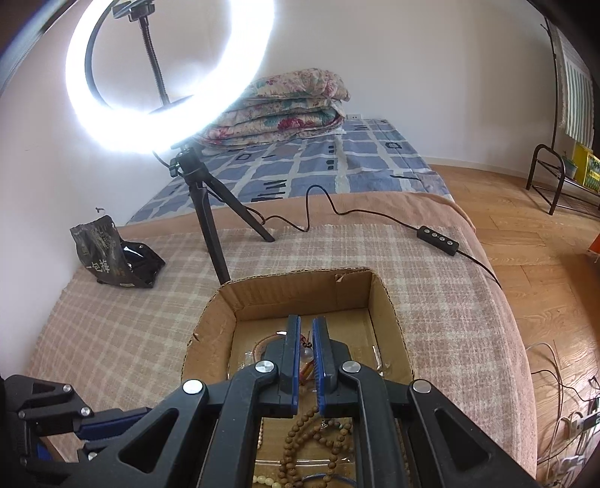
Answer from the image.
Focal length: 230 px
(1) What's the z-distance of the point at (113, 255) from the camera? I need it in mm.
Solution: 307
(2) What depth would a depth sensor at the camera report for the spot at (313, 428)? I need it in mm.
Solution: 159
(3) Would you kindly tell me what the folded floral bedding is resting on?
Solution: It is resting on the blue patterned bed.
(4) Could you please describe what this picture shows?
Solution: A robot gripper reaches into an open cardboard box holding beaded items, in a room with a lit ring light on a tripod, patterned bedding and a wooden floor.
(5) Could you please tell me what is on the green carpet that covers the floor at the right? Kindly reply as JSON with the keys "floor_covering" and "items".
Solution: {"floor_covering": "There is no green carpet; the floor at the right is bare light-brown wood.", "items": ["a dark metal rack", "cables", "power strips"]}
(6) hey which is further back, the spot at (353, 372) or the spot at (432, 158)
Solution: spot at (432, 158)
